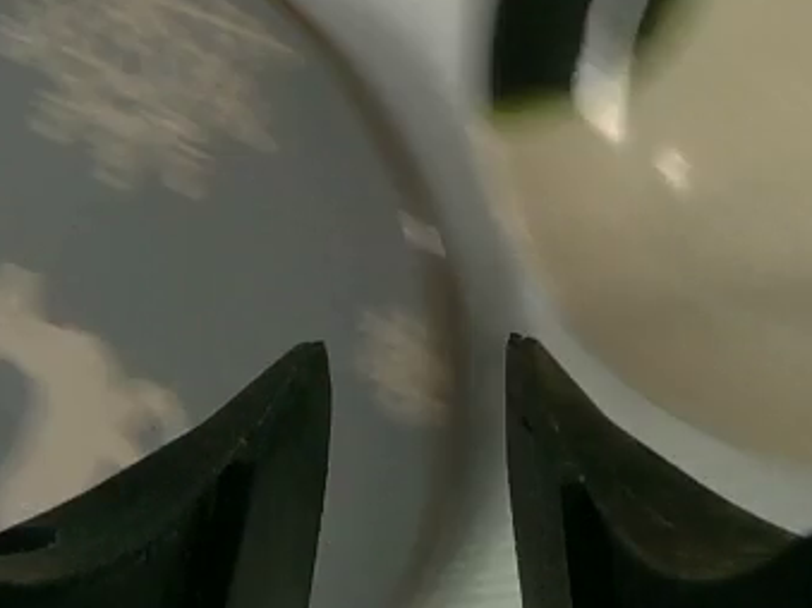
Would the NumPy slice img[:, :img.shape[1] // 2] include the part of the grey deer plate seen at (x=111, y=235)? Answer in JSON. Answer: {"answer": "yes"}
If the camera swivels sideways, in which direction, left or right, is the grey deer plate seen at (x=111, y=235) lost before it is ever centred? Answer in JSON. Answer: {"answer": "right"}
